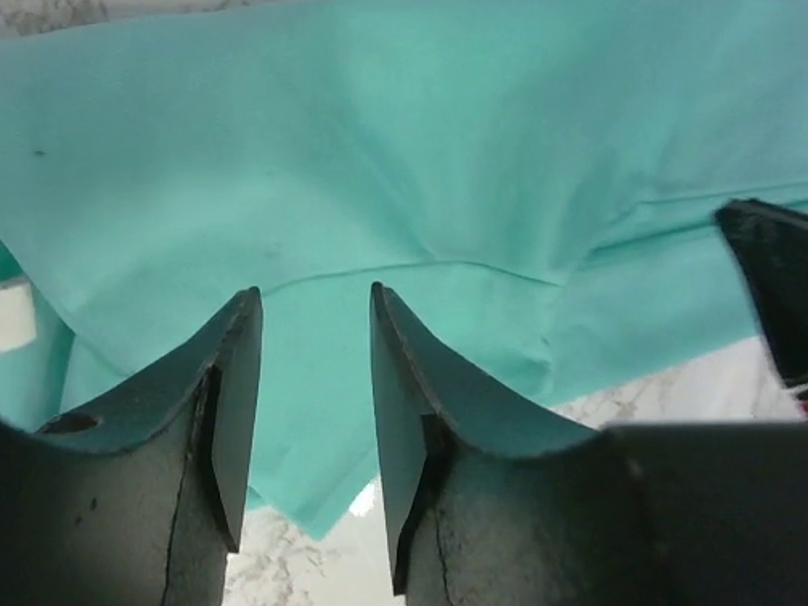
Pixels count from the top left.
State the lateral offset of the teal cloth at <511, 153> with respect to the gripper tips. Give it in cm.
Roughly 8.1 centimetres to the right for the teal cloth at <511, 153>.
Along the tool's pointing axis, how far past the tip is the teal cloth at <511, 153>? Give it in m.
Looks like 0.107 metres.
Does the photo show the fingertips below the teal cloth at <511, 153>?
Yes.
